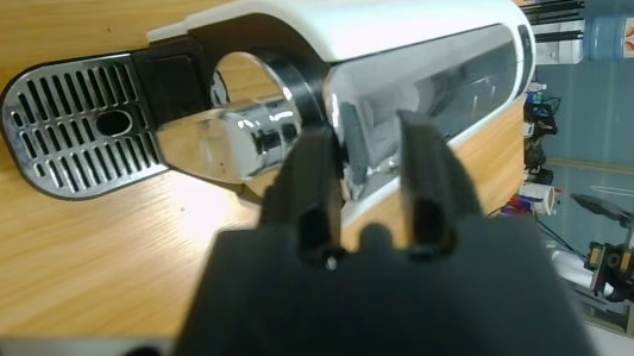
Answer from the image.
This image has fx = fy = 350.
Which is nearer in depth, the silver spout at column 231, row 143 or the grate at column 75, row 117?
The silver spout.
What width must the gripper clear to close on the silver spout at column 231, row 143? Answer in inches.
1.1 in.
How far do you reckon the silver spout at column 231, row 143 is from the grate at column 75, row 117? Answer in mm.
153 mm.
